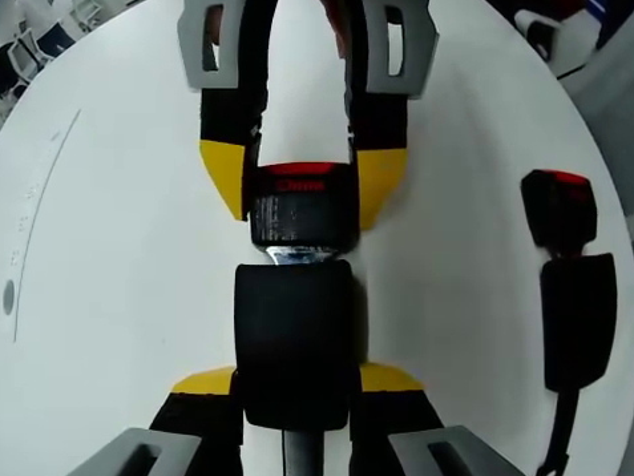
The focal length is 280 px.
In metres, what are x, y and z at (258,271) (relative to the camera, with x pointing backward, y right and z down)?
(-0.115, -0.024, 0.014)

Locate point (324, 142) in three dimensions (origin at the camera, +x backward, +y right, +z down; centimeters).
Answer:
(-16.9, 0.6, -5.9)

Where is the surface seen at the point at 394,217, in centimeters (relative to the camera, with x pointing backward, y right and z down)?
(-15.0, 4.2, -1.1)

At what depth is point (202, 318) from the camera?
0.141 m

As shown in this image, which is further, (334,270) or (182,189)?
(182,189)

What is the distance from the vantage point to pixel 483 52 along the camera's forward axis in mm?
192

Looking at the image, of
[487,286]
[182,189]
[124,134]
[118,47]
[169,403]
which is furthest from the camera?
[118,47]

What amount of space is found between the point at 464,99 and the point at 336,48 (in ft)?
0.375

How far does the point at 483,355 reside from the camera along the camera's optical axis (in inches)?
4.77

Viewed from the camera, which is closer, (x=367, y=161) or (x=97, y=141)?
(x=367, y=161)

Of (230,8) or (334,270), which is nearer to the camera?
(230,8)

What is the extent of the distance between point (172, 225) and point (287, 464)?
15.5 centimetres

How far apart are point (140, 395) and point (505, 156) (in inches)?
11.14

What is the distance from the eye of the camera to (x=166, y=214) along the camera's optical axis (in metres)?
0.164

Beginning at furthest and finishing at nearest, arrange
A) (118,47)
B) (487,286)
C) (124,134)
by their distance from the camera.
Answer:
(118,47)
(124,134)
(487,286)

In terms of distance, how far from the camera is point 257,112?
10.8cm

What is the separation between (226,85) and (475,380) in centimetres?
18.0

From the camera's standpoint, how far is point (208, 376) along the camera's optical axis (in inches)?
3.48

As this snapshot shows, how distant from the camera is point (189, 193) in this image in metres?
0.168

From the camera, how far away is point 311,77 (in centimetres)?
19.1

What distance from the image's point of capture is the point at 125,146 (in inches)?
7.55

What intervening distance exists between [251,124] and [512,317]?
16.5 cm
